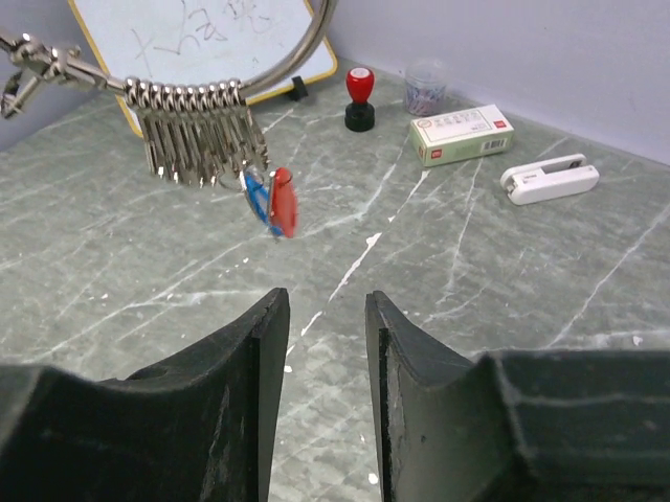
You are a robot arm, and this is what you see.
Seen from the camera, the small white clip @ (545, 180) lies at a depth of 45.2 cm.
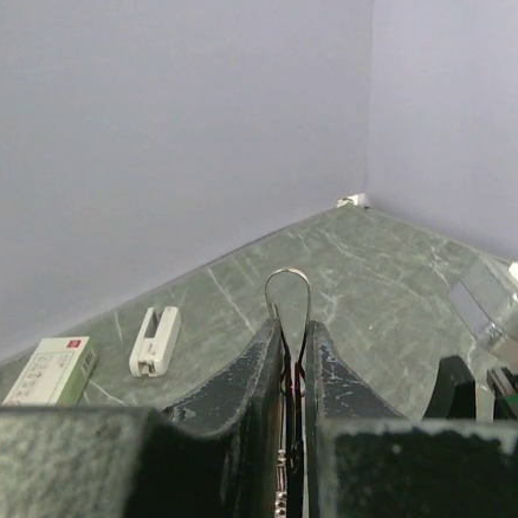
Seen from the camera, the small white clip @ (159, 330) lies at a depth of 54.6 cm.
